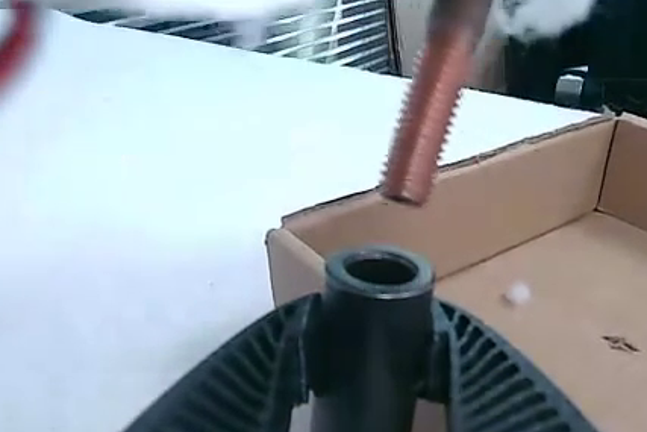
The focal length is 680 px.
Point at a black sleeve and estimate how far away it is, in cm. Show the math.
Position in the image: (365, 408)
Edges: (306, 356), (429, 363)
Size in pixels = sqrt((429 - 306)**2 + (363 - 356)**2) = 123 px
Physical size ~ 2.1 cm
Depth = focal length * physical size / size in pixels = 680 * 2.1 / 123 = 11.6 cm
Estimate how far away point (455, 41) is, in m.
0.121
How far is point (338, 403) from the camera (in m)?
0.117
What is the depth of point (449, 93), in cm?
12.5
